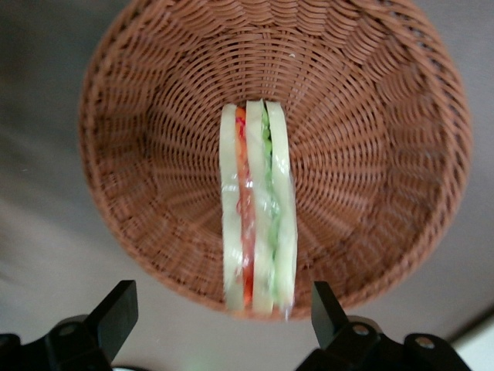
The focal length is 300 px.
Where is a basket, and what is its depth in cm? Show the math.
Pixel: (370, 147)
Edge pixels: (82, 159), (469, 159)
Span in pixels = 469 - 82 = 387 px
Physical span: about 28.8 cm
Distance = focal length * physical span / span in pixels = 300 * 28.8 / 387 = 22.3 cm
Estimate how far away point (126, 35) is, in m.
0.198
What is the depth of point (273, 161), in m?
0.210
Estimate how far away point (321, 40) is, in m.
0.217
